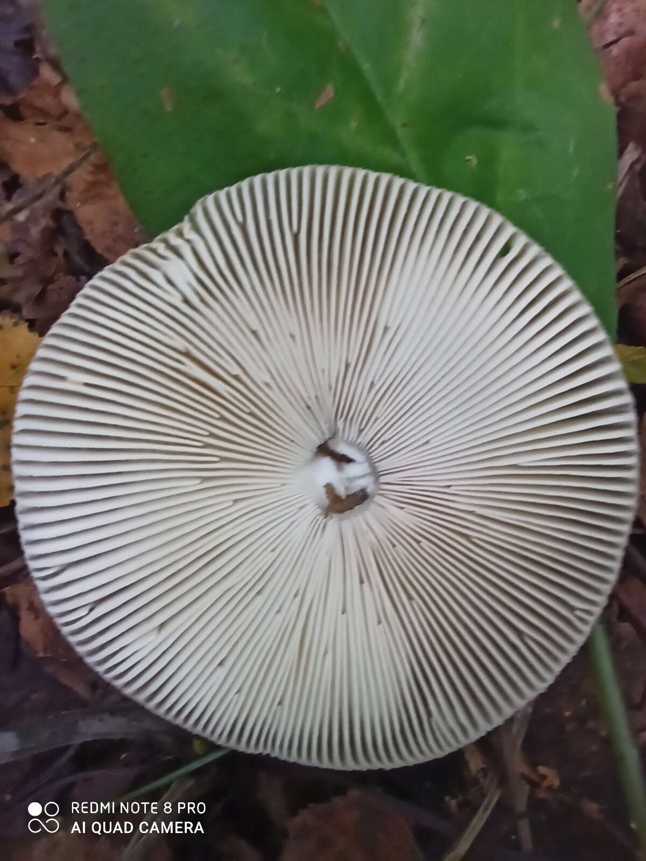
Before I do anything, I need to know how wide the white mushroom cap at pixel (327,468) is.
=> Approx. 8.8 centimetres.
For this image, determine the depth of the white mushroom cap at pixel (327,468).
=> Approx. 18.0 centimetres.
